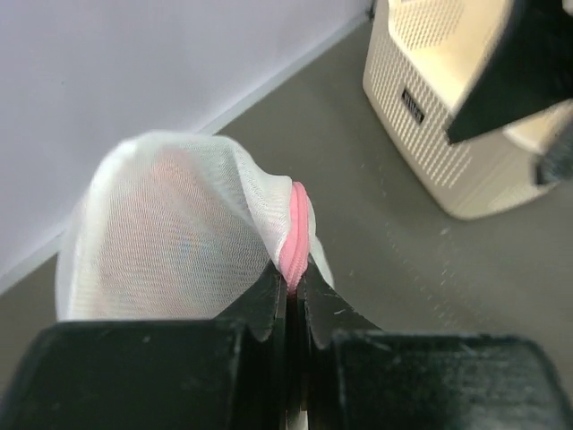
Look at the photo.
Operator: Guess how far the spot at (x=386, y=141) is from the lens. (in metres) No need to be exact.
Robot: 0.61 m.
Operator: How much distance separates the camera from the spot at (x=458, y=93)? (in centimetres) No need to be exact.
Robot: 66 cm.
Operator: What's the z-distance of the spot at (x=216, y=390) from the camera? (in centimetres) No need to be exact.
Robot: 3 cm.
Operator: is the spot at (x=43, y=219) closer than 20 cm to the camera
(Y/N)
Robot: N.
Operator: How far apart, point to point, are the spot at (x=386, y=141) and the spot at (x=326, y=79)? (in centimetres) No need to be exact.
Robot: 18 cm.
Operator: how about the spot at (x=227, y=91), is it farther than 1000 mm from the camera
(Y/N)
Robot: N.
